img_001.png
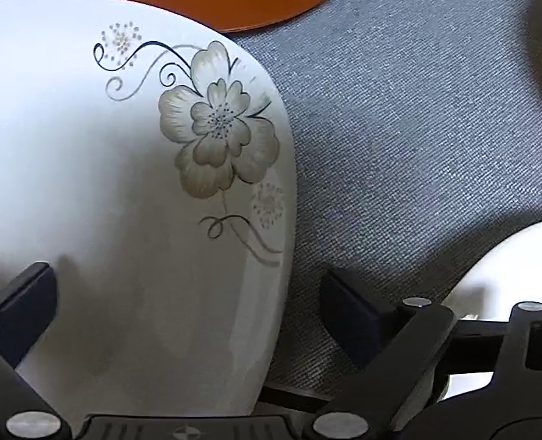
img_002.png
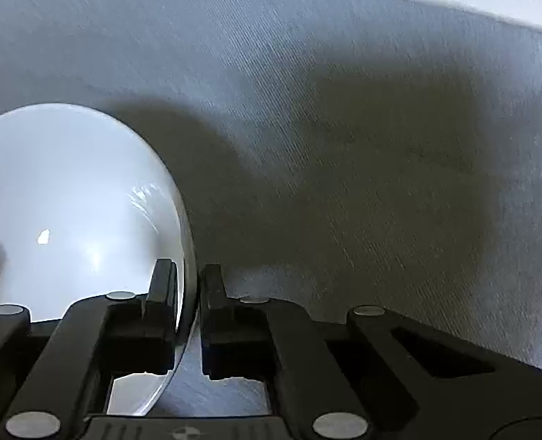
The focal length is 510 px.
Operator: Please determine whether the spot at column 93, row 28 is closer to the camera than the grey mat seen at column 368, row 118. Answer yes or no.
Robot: no
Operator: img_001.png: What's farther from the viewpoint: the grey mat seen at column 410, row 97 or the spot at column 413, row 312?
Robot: the grey mat seen at column 410, row 97
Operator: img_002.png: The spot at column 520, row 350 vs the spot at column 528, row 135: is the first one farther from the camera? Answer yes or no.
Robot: no
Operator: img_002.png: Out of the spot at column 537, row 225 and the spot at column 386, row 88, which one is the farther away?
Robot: the spot at column 386, row 88
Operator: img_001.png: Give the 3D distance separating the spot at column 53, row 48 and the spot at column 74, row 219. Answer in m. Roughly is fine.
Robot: 0.06 metres
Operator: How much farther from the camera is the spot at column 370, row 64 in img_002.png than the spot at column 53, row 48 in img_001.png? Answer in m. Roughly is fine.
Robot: 0.06 metres
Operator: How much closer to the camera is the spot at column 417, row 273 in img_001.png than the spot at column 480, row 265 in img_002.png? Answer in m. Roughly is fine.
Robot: 0.03 metres
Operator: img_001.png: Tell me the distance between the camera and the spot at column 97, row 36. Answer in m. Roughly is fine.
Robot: 0.18 metres
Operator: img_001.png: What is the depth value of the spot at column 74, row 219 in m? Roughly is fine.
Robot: 0.18 metres
